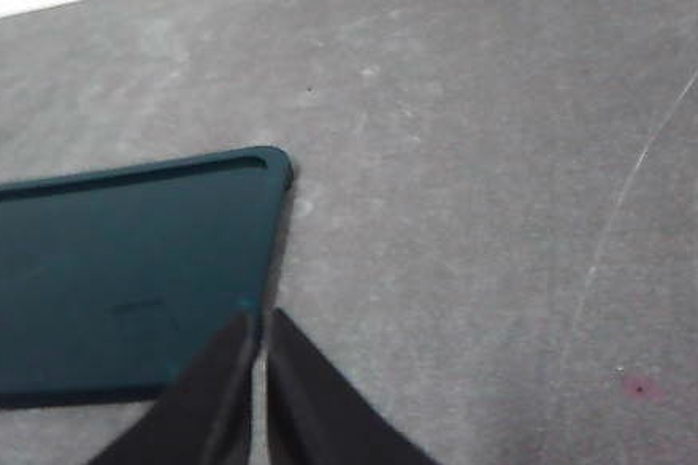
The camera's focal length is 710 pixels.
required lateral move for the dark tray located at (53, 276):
left
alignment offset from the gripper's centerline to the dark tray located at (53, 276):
left by 0.102 metres, down by 0.112 metres
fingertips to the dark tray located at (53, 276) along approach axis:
0.212 metres
